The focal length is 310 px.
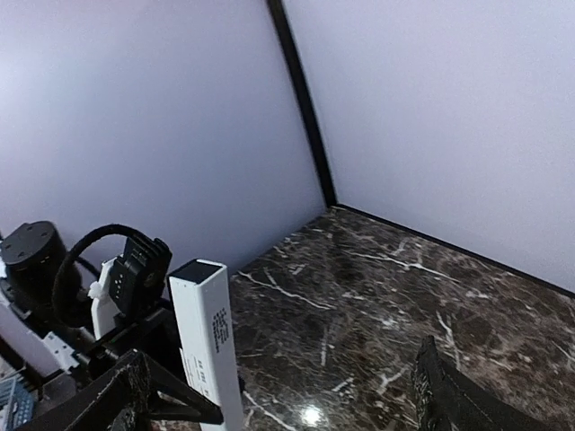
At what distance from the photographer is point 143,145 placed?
614mm

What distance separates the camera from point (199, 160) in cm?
70.2

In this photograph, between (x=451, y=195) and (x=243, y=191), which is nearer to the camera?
(x=451, y=195)

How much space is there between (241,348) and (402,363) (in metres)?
0.303

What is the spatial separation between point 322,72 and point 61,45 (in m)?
0.613

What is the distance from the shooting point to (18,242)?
0.189 m

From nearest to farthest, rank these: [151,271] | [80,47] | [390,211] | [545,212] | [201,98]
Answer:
[151,271] → [545,212] → [80,47] → [201,98] → [390,211]

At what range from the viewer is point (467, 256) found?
0.577m

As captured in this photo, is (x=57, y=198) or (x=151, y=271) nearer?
(x=151, y=271)

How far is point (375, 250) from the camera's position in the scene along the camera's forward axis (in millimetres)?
697

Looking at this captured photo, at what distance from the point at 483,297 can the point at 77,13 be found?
0.982 m

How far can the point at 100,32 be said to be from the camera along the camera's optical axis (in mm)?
486

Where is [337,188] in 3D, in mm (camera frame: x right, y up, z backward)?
(177, 85, -925)

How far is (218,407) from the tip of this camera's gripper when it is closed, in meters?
0.117

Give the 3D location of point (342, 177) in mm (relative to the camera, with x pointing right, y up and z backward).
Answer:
(183, 112, -873)

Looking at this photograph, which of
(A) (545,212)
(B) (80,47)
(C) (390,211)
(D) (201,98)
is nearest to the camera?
(A) (545,212)

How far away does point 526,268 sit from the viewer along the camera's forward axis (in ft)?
1.592

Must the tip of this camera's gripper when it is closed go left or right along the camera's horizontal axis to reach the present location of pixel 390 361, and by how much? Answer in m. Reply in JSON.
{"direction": "right", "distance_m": 0.183}

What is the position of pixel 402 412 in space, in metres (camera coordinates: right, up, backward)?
(0.181, -0.289, -0.365)

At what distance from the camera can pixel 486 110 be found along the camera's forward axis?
433mm

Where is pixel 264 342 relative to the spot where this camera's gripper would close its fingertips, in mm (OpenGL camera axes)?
(-29, -192, -467)

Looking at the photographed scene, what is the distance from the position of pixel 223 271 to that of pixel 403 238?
2.057 ft

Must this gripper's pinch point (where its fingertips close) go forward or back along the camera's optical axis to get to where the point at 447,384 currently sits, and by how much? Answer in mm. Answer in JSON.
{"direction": "back", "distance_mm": 25}

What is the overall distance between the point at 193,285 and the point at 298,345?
44.2 cm

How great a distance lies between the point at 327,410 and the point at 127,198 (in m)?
0.574

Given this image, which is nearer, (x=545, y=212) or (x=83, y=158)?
(x=545, y=212)

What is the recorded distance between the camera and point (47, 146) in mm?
492
